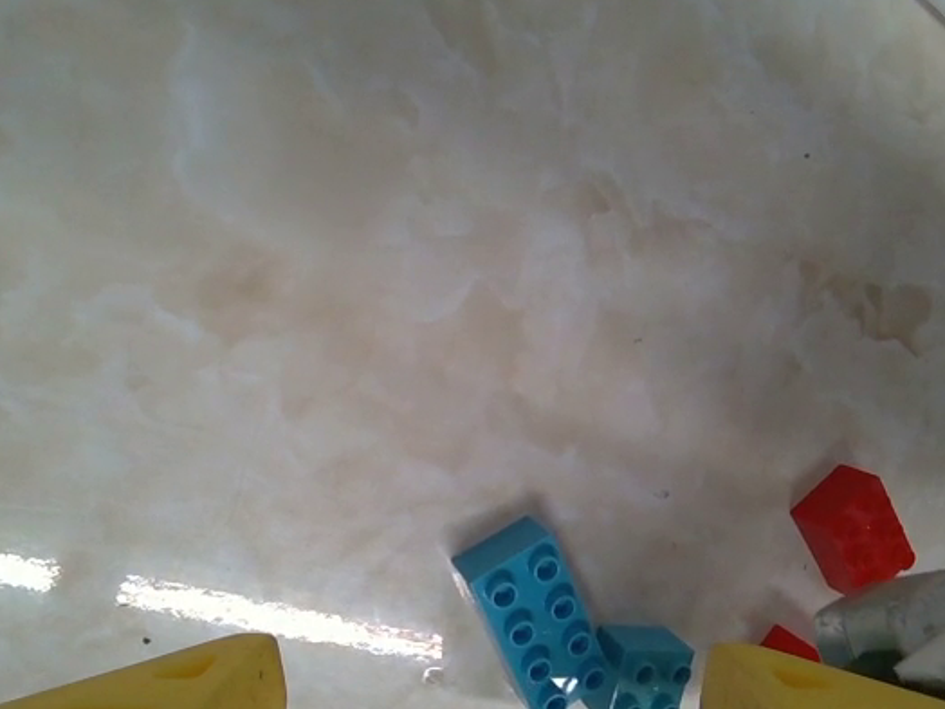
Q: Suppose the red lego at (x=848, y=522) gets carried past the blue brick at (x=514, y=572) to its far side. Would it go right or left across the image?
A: Left
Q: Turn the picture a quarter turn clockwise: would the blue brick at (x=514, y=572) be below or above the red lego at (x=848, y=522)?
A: Above
